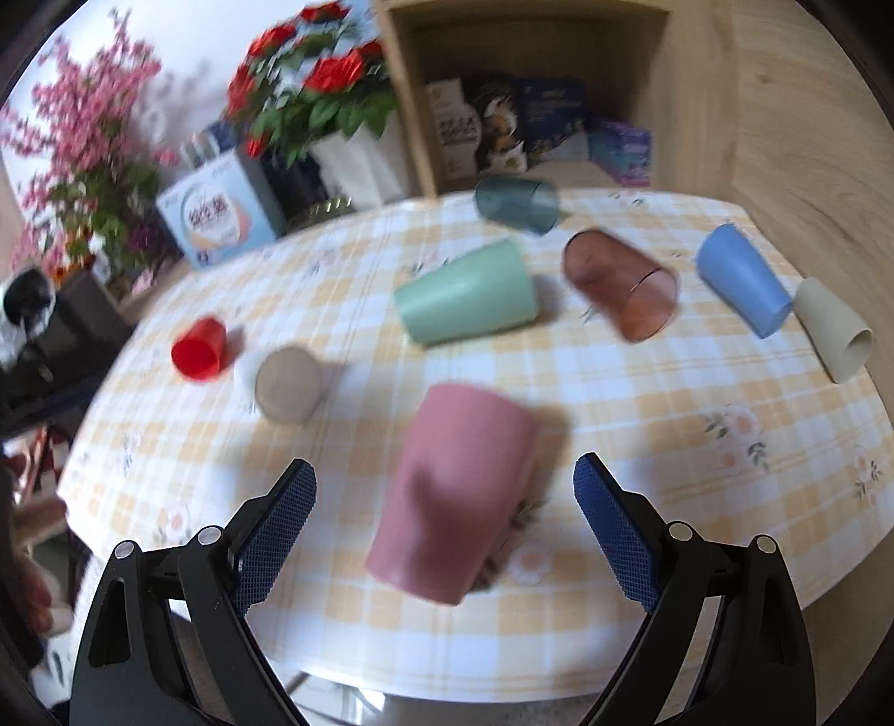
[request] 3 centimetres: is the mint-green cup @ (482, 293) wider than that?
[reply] Yep.
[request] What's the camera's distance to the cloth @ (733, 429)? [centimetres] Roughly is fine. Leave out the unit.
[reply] 18
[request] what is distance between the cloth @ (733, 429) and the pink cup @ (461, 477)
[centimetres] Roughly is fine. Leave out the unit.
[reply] 21
